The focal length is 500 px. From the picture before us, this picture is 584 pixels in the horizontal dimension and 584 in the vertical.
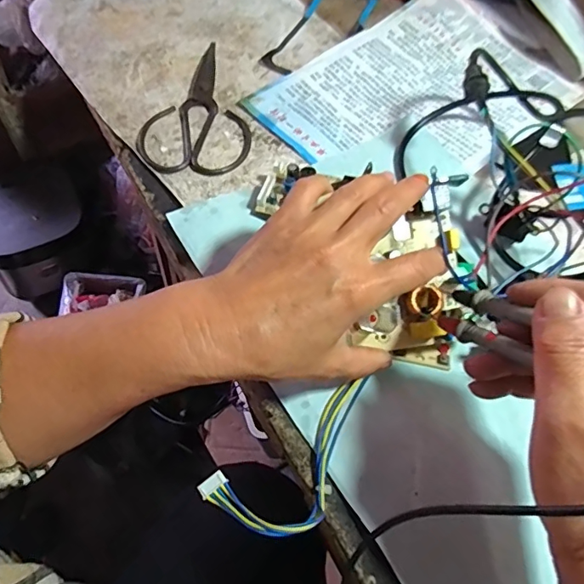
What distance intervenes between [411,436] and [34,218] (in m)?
1.090

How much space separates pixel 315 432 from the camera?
1.034 ft

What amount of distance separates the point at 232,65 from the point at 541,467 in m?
0.478

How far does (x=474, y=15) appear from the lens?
0.542 metres

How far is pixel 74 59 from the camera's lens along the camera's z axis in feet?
1.702

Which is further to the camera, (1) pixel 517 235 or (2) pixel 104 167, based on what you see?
(2) pixel 104 167

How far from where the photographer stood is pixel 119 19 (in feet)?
1.857

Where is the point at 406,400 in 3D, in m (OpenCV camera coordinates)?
(0.073, 0.070, 0.330)

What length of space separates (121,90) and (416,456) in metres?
0.439

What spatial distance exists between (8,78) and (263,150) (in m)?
0.456

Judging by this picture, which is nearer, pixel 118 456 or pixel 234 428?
pixel 234 428

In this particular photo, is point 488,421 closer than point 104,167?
Yes

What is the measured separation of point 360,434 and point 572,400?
13.6 centimetres

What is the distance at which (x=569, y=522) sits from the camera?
202mm

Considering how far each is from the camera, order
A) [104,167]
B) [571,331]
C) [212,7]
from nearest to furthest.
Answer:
[571,331] → [212,7] → [104,167]

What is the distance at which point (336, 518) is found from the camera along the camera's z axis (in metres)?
0.292

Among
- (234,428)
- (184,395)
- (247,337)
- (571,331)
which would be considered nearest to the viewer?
(571,331)

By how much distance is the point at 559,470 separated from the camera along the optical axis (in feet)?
0.660

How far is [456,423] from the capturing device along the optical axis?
32.5 centimetres

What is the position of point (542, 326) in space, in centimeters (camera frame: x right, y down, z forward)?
(10.8, 1.5, 22.5)

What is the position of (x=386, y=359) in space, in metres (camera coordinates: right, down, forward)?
(0.059, 0.042, 0.320)

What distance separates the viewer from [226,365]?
26.0 centimetres

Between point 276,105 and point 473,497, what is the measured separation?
375mm
